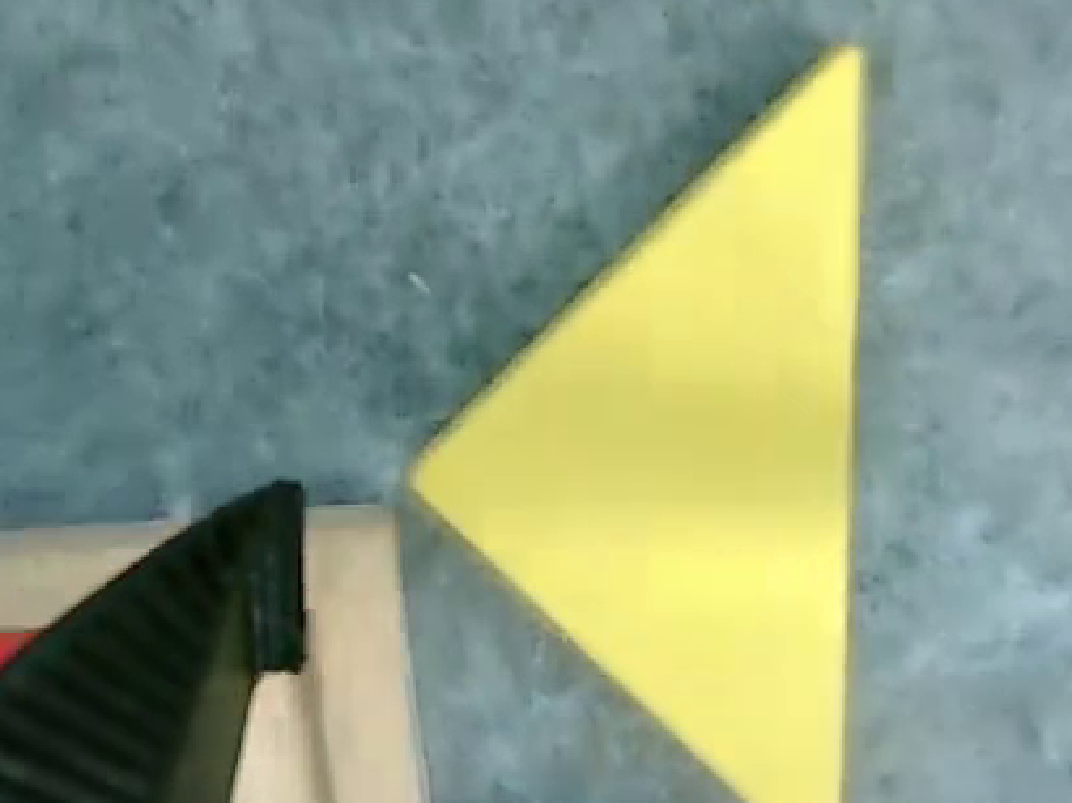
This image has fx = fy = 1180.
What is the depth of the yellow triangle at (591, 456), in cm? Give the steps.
Physical size ≈ 5.1 cm
Opposite edges: (425, 451), (854, 464)
Size in the image = √((854 − 425)² + (464 − 451)²) = 429 px
Distance = focal length × physical size / size in the image = 1180 × 5.1 / 429 = 14.0 cm
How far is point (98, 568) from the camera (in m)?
0.15
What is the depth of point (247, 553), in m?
0.11
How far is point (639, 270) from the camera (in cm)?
13.9
